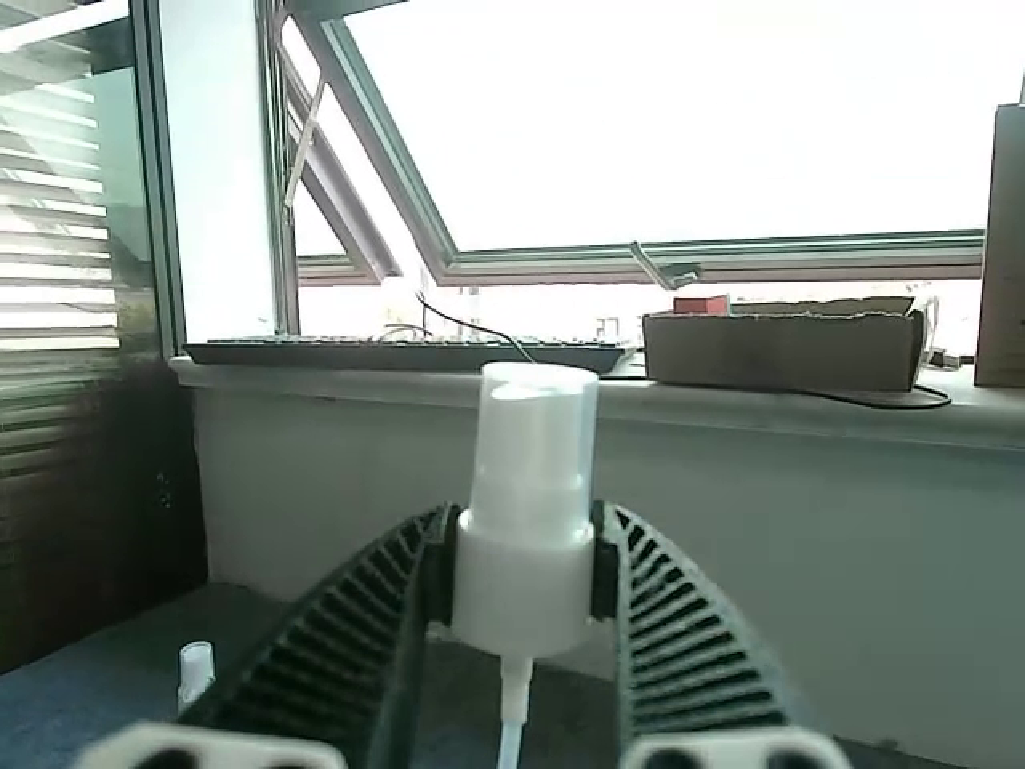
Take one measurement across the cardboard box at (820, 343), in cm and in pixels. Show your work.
Real size ≈ 17.9 cm
Endpoints: (646, 343), (928, 343)
Size in the image = 928 − 646 = 282 px
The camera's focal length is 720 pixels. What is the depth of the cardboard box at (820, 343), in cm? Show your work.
Distance from the camera = focal length × real size / size in the image = 720 × 17.9 / 282 = 45.7 cm
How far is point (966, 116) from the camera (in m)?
0.761
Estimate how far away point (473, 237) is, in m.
1.091
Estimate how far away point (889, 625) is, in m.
0.512
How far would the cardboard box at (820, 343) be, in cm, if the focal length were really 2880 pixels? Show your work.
Distance from the camera = focal length × real size / size in the image = 2880 × 17.9 / 282 = 182.8 cm
